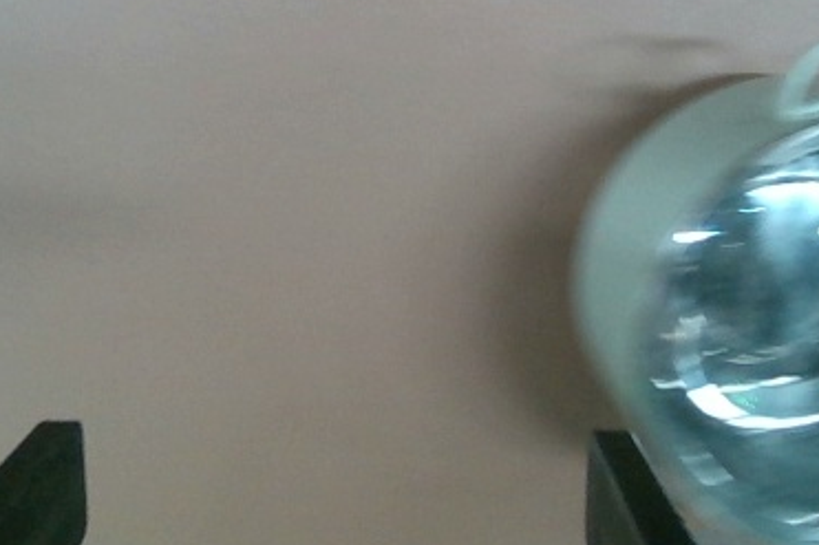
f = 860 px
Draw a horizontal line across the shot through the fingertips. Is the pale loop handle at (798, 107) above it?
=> Yes.
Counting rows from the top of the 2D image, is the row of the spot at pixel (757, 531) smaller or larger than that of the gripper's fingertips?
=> Larger.
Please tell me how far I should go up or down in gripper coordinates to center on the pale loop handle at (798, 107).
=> 6.1 cm up.
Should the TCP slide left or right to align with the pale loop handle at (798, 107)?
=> right
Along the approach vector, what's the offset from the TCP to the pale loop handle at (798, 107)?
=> About 27.3 cm.
